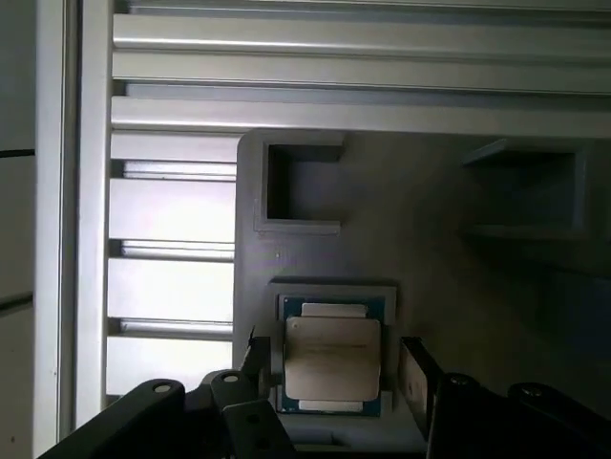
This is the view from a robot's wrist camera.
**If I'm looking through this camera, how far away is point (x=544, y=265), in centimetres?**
17.9 cm

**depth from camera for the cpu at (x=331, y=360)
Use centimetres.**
16.6 cm

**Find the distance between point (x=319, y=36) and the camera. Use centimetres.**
18.3 cm

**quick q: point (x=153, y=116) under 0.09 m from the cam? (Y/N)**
N

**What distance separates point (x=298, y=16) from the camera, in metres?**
0.183 m

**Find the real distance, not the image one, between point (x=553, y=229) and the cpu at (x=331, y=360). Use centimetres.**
10.3 cm

